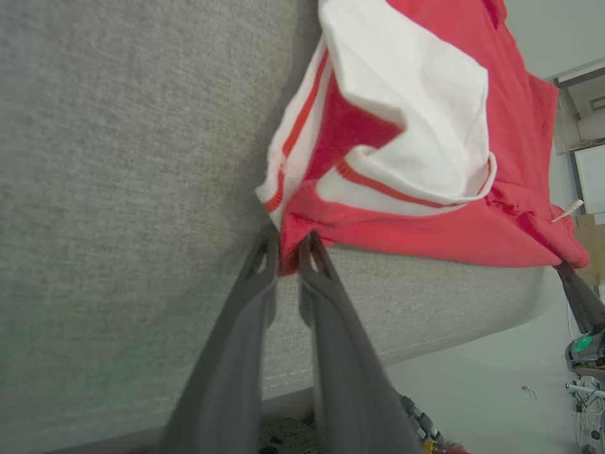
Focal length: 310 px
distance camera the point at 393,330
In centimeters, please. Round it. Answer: 19 centimeters from the camera.
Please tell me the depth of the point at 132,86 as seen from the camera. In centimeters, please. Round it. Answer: Roughly 8 centimeters from the viewpoint.
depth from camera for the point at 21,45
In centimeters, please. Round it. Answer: Its depth is about 7 centimeters.
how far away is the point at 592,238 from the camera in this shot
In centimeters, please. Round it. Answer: The camera is 251 centimeters from the point at 592,238.
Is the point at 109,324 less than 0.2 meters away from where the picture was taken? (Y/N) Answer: Y
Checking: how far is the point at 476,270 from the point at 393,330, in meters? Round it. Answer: Straight line: 0.12 meters.
